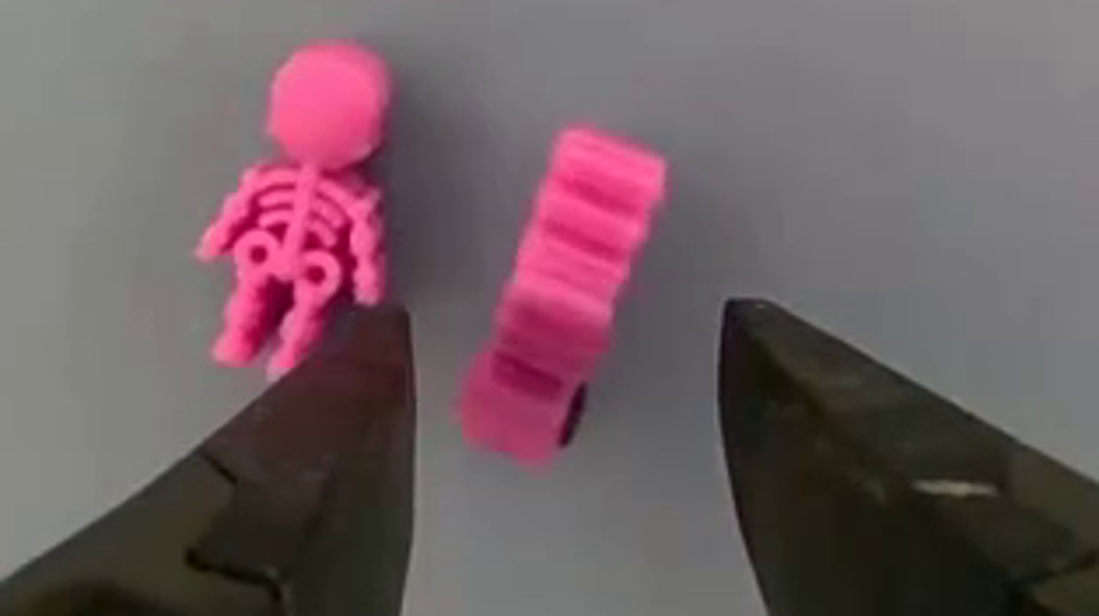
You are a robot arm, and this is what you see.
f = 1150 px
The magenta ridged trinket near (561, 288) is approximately 1.0 centimeters in width.
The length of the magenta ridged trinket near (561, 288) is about 3.2 centimeters.
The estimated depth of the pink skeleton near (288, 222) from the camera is 11.5 centimeters.
